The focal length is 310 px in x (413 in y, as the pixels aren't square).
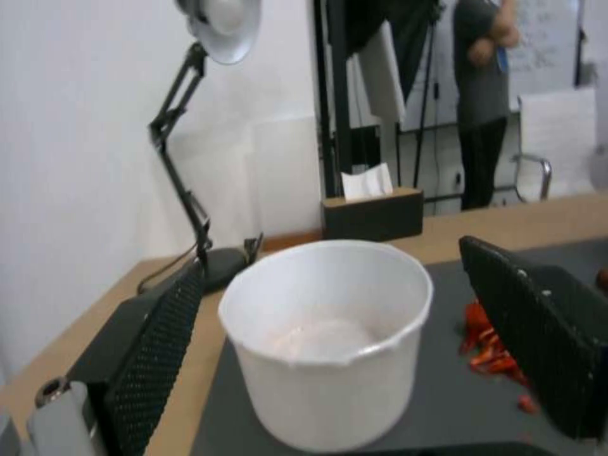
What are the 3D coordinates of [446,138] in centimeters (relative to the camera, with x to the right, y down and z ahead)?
(127.1, -59.3, 273.2)

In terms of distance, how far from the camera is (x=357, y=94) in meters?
2.676

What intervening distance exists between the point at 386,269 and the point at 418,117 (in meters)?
2.497

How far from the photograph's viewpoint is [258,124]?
0.750 m

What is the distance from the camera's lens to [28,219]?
76.7 cm

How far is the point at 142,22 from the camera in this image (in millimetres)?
687

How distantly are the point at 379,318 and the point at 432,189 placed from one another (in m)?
2.712

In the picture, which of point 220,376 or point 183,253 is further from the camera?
point 183,253

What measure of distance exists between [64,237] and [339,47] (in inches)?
32.30

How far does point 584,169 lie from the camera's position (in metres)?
1.915

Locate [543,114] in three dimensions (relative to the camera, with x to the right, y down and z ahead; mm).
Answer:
(1464, -519, 1871)

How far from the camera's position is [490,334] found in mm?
380

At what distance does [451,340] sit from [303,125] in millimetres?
500

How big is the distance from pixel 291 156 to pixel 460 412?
22.25 inches

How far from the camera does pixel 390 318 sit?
399mm

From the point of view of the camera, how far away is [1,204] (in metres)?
0.754

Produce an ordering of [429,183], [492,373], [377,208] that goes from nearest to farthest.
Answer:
[492,373] < [377,208] < [429,183]

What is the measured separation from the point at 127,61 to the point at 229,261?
0.424 metres

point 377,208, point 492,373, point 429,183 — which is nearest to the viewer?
point 492,373

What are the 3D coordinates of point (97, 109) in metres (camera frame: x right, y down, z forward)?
(-0.487, -0.208, 0.721)

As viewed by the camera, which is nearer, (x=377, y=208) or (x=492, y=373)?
(x=492, y=373)

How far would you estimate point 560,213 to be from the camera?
77.9 cm
